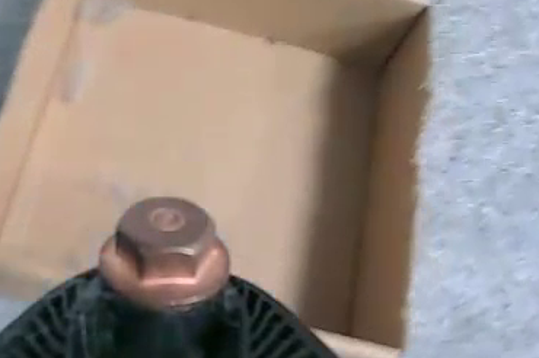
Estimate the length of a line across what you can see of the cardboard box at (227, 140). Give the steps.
True size ≈ 16.2 cm
Endpoints: (8, 96), (416, 178)
Size in pixels = √((416 - 8)² + (178 - 96)²) = 416 px
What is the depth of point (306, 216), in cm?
29.0
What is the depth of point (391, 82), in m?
0.311
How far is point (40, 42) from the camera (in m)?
0.268
